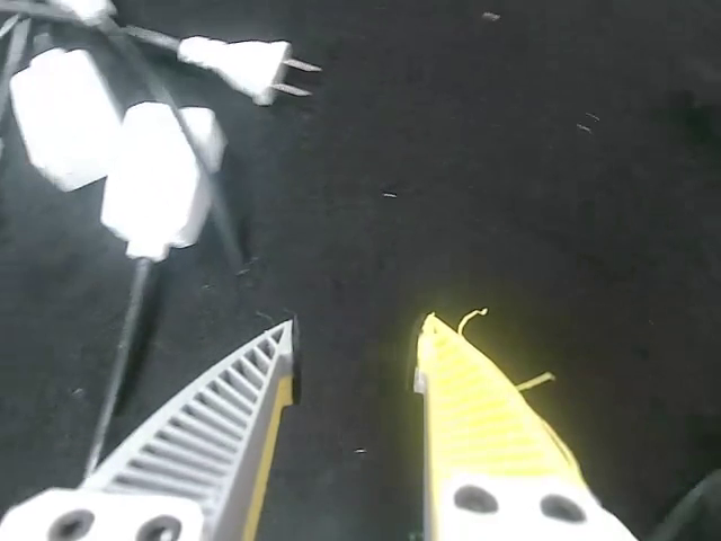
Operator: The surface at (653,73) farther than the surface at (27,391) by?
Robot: 4.6 cm.
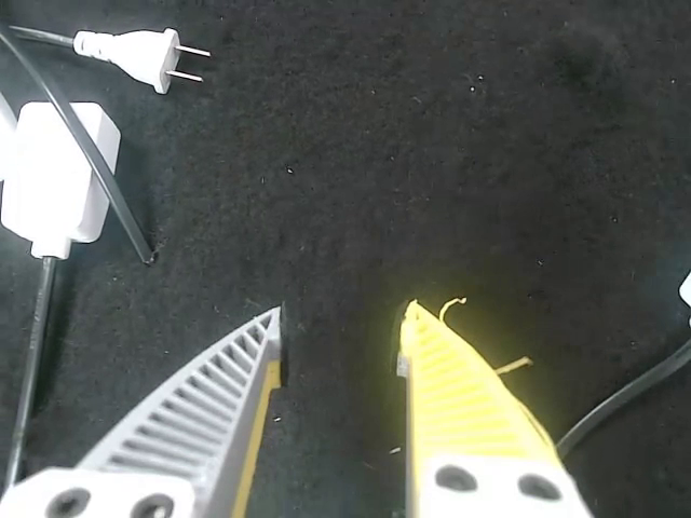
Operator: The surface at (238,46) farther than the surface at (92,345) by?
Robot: 4.2 cm.
